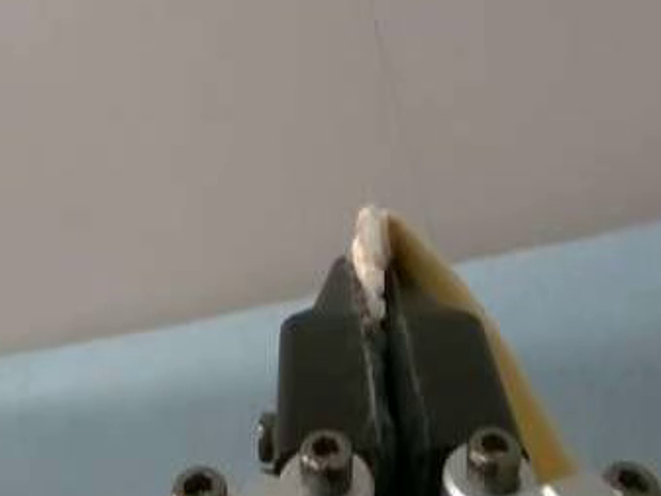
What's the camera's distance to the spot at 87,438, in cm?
86.7 cm
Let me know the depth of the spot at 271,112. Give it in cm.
70.0 cm
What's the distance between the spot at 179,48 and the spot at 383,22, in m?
0.247 m
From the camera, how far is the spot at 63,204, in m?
0.907 m
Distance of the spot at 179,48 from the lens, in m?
0.723 m
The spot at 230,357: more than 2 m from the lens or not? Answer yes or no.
no
